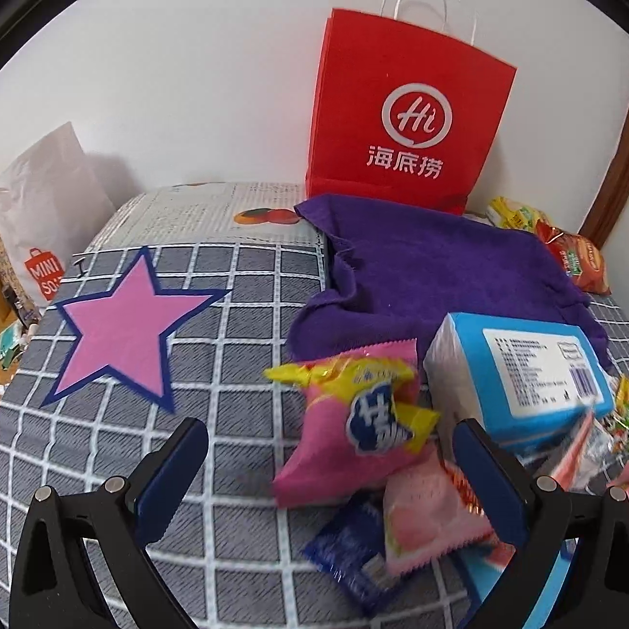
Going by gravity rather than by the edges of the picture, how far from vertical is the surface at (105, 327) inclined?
Approx. 89 deg
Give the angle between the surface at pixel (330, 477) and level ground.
Approx. 45 deg
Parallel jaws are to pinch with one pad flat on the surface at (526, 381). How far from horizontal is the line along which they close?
Approx. 86 deg
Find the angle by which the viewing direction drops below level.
Approx. 46 deg
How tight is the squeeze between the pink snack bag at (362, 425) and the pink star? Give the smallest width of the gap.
Approx. 6.6 centimeters
